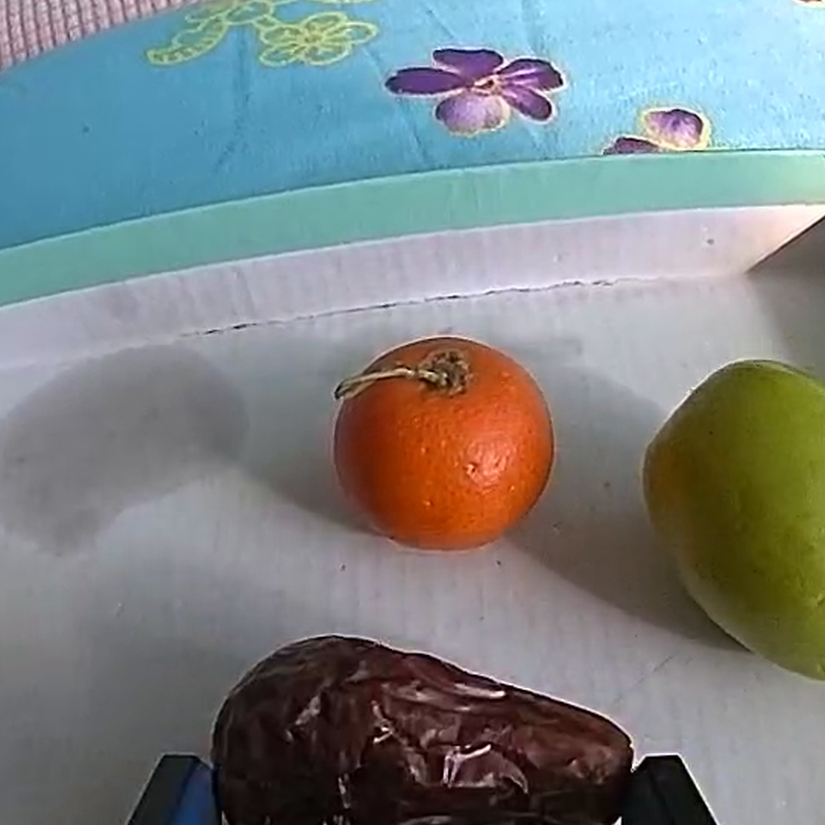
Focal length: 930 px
Input: With the wrinkled dark fruit at <360, 758> as the reference, is the small orange at <445, 430> down or up on screen?
Output: Up.
Input: Is a gripper opening of 1cm too small to fit around the small orange at <445, 430>?
Output: Yes.
